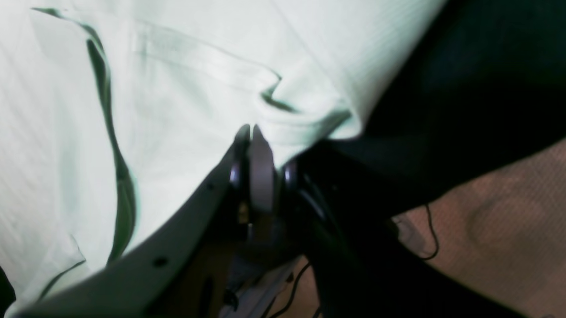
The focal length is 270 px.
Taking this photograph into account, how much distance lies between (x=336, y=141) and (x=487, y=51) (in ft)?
0.17

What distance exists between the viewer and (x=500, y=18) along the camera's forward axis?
0.08 metres

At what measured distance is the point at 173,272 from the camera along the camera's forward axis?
53mm

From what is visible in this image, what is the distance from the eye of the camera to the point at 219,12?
11.7 centimetres

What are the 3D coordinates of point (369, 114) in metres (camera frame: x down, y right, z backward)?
(-0.015, 0.030, -0.097)

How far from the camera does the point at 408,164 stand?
0.347 feet

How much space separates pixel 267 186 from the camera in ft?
0.30

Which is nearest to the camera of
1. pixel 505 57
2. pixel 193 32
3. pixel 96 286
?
pixel 96 286

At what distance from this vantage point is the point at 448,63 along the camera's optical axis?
9.1 cm

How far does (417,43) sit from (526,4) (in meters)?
0.03

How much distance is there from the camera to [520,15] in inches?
3.18

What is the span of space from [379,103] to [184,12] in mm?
97

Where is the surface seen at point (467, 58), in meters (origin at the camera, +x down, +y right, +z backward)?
(-0.032, 0.058, -0.089)

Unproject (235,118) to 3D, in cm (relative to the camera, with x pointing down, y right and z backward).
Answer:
(-1.9, -2.2, -12.6)

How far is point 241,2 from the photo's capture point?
112 mm

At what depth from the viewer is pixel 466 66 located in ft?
0.29

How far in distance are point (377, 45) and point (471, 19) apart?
29 mm

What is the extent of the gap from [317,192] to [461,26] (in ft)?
0.22

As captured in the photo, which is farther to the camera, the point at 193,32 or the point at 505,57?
the point at 193,32

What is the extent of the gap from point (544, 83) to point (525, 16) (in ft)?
0.07

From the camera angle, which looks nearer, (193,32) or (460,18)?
(460,18)

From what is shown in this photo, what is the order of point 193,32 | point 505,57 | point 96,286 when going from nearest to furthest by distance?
1. point 96,286
2. point 505,57
3. point 193,32

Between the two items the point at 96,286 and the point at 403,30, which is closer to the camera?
the point at 96,286
